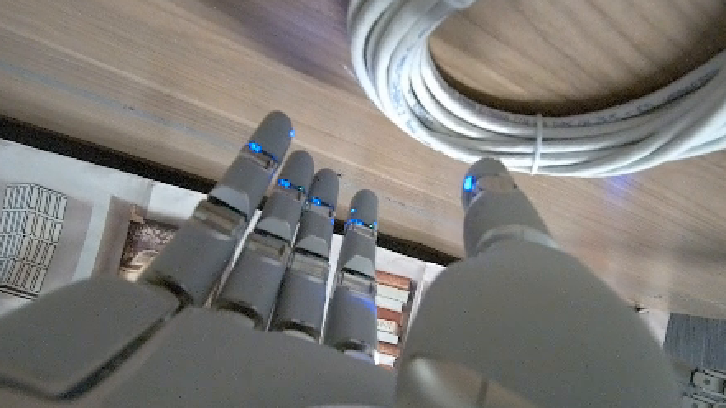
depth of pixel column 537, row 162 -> 6.9 in
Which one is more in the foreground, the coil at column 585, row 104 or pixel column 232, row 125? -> The coil at column 585, row 104
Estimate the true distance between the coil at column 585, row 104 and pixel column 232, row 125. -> 9.9 in
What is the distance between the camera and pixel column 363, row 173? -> 13.7 in
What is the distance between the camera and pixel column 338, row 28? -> 6.5 in
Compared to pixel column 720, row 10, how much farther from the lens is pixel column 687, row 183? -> 4.0 in
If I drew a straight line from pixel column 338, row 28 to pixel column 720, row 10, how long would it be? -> 5.0 in
